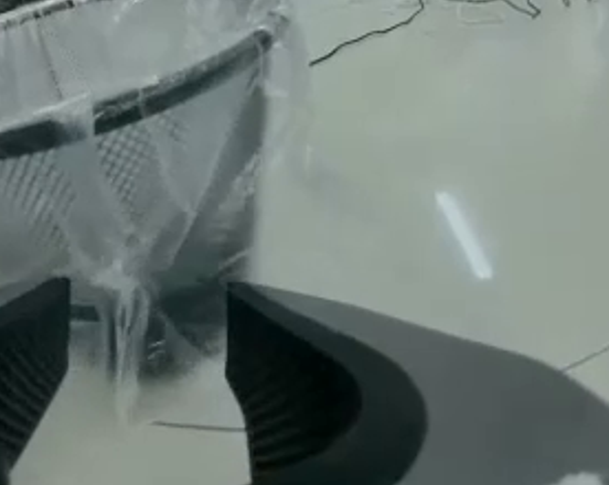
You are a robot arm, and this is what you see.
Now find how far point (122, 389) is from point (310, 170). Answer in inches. 13.4 in.
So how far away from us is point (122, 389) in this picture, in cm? 26.5 cm.
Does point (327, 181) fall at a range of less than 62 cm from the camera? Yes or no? Yes.
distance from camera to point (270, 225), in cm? 40.0 cm.
